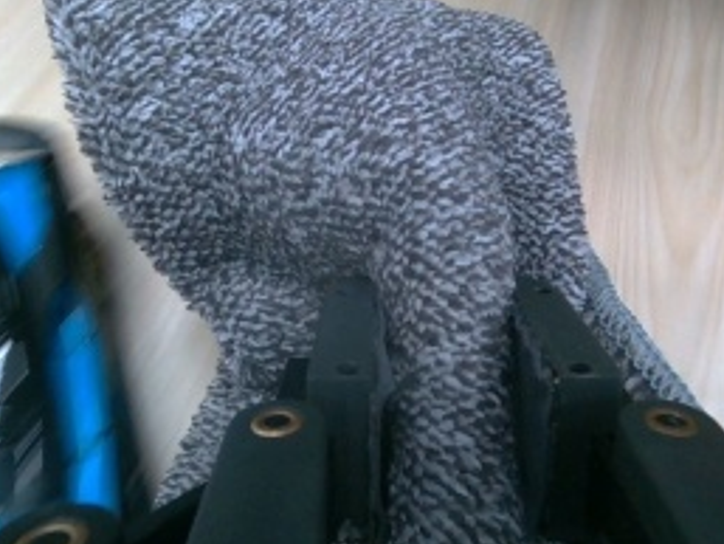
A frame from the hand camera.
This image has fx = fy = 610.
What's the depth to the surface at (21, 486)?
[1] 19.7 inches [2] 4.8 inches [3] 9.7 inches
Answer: 2
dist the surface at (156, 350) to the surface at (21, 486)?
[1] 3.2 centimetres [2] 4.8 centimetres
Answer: 2
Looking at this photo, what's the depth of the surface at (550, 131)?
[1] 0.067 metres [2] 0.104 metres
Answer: 2
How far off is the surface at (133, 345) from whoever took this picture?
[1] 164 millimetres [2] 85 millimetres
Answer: 1
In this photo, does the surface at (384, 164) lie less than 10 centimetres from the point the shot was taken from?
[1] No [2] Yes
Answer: 2
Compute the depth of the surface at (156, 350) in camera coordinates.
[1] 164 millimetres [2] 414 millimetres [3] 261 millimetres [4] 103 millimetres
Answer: 1
